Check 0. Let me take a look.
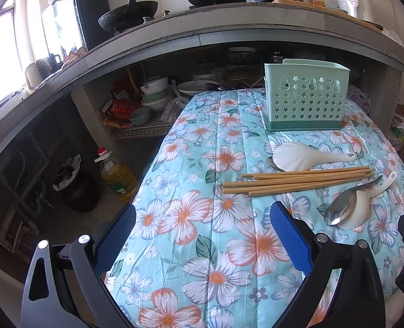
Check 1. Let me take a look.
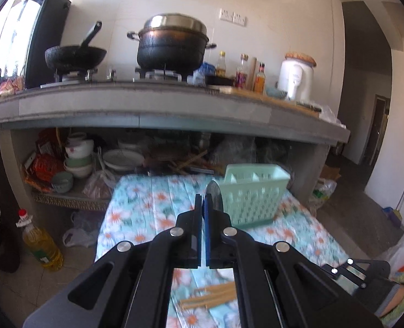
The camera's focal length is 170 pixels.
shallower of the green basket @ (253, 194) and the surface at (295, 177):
The green basket @ (253, 194)
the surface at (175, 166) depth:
0.715 m
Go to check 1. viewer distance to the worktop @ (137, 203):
0.400 m
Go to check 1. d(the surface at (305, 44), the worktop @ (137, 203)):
1.559 m
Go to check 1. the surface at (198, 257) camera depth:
0.069 m
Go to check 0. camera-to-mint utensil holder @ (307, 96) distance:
0.261 m
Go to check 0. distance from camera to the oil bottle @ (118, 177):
0.804 m
